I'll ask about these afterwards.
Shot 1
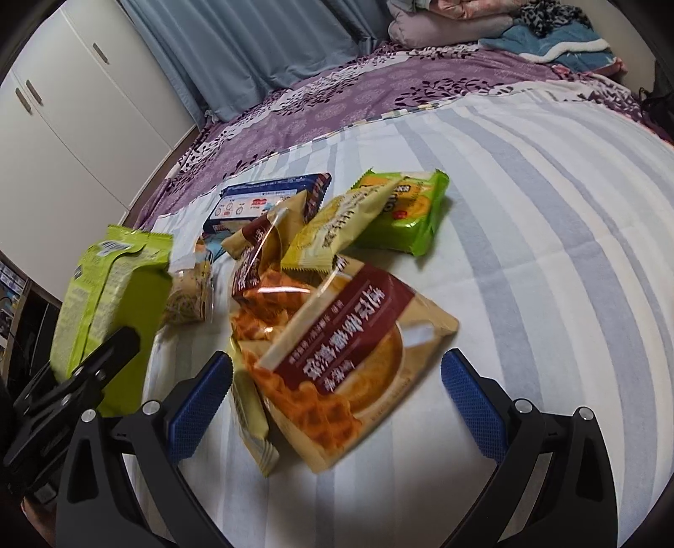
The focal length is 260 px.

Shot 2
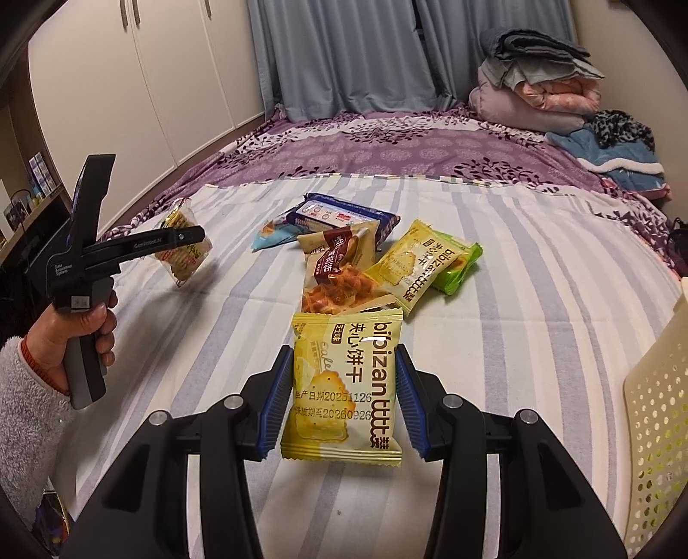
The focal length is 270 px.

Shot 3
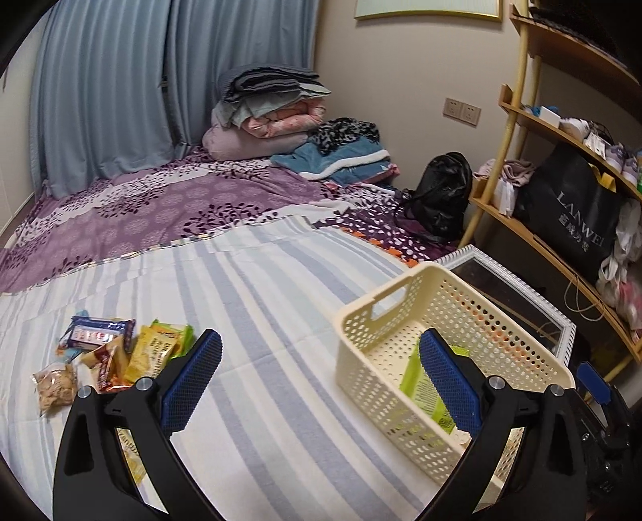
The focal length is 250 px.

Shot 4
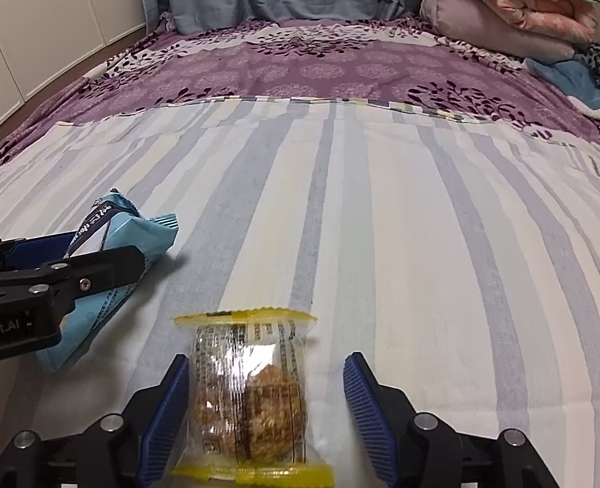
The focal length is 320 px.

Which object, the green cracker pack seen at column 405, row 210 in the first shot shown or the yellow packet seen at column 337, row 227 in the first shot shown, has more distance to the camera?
I think the green cracker pack.

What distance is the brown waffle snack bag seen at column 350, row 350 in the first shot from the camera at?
Approximately 104 millimetres.

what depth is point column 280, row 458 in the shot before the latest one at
Somewhere near 191 millimetres.

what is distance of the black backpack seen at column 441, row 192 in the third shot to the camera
Somewhere near 754 millimetres.

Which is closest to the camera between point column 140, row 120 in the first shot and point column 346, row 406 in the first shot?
Point column 346, row 406 in the first shot is the nearer one.

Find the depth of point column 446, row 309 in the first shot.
It's roughly 127 millimetres from the lens.

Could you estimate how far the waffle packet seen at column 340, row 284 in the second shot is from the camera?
The waffle packet seen at column 340, row 284 in the second shot sits about 207 millimetres away.

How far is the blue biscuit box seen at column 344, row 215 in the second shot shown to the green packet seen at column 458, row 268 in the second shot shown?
It's about 128 millimetres.

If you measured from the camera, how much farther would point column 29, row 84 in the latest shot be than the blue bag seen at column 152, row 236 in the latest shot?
440 millimetres more distance.

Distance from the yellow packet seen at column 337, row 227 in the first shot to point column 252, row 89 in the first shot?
Straight line: 1365 millimetres.

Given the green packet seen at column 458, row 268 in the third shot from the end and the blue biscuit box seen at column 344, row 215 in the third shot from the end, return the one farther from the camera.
The more distant is the blue biscuit box.

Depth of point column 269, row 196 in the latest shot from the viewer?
Roughly 210 millimetres.

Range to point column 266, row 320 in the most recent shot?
Looks like 123 millimetres.

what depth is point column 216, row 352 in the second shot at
Looks like 218 millimetres.

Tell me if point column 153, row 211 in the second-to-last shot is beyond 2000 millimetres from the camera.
Nope.

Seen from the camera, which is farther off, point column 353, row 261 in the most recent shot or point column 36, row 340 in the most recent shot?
Looks like point column 353, row 261 in the most recent shot.

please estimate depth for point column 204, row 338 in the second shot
I'd estimate 231 millimetres.

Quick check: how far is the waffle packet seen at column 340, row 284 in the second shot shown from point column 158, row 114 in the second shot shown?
1030 millimetres

